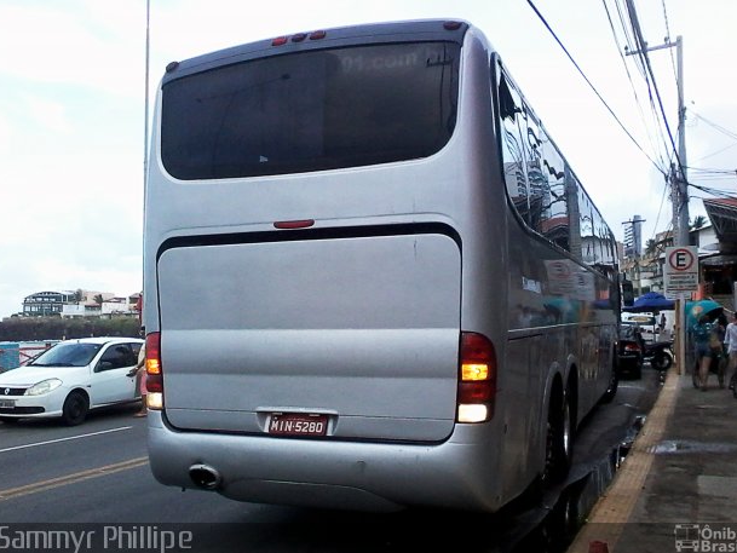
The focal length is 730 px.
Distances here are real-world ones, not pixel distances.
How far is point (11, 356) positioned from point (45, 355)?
22.4 ft

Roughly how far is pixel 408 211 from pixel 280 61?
1.60 meters

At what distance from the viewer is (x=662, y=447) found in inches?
359

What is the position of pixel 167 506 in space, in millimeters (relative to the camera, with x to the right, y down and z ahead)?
(-1903, 2179, 6951)

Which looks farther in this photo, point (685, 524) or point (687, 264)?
point (687, 264)

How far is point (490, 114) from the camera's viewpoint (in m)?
4.92

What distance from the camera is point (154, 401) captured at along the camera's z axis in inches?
219

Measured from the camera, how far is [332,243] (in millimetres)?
4975

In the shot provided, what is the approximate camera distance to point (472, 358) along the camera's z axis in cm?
460

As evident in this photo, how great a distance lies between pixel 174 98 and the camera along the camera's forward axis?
5803 mm

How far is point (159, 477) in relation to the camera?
18.0 feet

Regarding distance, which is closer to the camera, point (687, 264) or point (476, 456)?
point (476, 456)

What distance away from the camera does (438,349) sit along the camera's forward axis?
183 inches

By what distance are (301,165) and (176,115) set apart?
131cm

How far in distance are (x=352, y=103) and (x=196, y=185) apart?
1349mm

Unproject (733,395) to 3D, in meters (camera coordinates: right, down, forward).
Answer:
(7.19, 2.33, 14.33)

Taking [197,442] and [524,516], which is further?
[524,516]

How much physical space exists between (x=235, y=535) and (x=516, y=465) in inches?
95.4

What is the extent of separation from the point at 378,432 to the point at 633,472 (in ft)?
13.5

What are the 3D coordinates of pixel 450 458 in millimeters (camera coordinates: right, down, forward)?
(514, 1133, 4562)

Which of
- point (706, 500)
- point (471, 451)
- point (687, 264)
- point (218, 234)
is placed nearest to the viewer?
point (471, 451)

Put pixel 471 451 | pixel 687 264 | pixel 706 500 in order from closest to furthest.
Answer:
1. pixel 471 451
2. pixel 706 500
3. pixel 687 264

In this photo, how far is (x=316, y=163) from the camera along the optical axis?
16.7 feet
